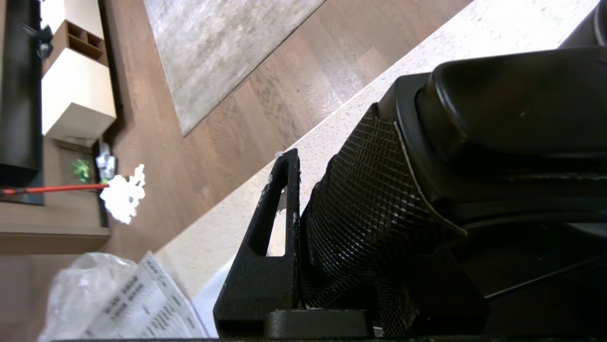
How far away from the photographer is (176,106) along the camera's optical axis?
83.74 inches

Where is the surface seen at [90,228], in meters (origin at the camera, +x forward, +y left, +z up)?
(2.178, 1.516, -0.388)

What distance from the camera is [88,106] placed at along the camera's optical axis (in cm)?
223.8

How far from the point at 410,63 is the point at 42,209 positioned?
2455mm

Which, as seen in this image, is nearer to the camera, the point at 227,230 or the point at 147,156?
the point at 227,230

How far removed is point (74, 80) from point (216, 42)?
1159 millimetres

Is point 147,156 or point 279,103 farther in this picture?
point 147,156

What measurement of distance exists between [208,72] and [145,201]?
3.174 feet

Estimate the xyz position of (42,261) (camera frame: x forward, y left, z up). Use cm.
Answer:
(230.7, 197.1, -65.6)

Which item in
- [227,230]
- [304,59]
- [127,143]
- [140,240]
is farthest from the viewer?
[127,143]

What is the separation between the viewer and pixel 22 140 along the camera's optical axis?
7.120 feet

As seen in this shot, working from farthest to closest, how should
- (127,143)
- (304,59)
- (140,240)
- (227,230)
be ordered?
(127,143)
(140,240)
(304,59)
(227,230)

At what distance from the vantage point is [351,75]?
56.44 inches

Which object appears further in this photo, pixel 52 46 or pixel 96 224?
pixel 52 46

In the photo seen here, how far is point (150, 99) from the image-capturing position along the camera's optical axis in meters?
2.320

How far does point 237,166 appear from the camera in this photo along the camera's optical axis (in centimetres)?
170.2

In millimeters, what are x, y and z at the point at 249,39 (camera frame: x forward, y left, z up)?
(1868, 330, 818)

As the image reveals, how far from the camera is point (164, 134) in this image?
7.002 feet

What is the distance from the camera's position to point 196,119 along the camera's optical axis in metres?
1.984

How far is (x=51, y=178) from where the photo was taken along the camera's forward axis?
2.179 m

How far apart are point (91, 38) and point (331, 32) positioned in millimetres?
2331

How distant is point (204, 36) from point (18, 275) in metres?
2.059

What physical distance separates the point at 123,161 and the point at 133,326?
84.95 inches
